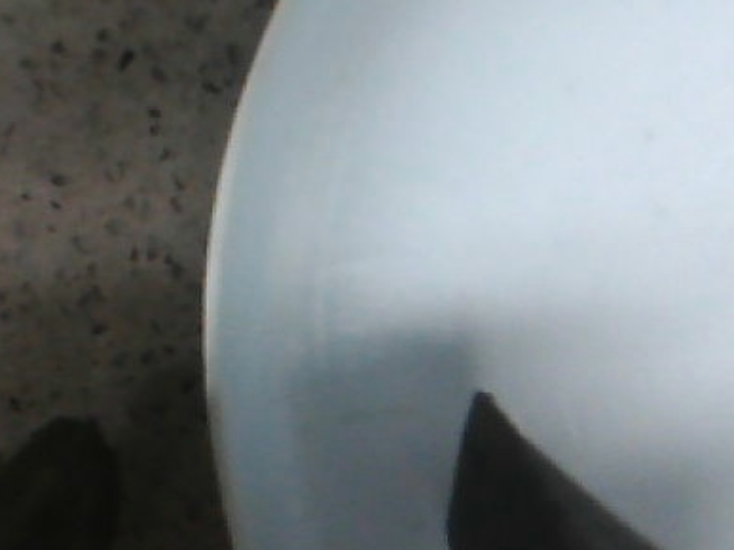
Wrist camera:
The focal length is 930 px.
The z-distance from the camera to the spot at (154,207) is 0.127 m.
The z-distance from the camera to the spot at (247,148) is 0.118 m.
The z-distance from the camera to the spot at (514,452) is 0.112 m.
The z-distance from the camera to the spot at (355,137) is 0.125 m.
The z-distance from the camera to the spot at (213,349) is 0.120 m.
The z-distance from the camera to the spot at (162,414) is 0.127 m.
